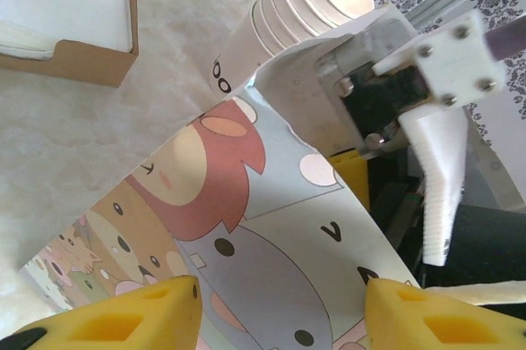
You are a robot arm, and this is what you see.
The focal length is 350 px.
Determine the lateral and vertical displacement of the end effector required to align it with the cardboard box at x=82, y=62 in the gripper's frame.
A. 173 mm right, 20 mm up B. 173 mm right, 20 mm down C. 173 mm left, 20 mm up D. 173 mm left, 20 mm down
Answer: C
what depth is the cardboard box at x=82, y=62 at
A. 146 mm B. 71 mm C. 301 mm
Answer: C
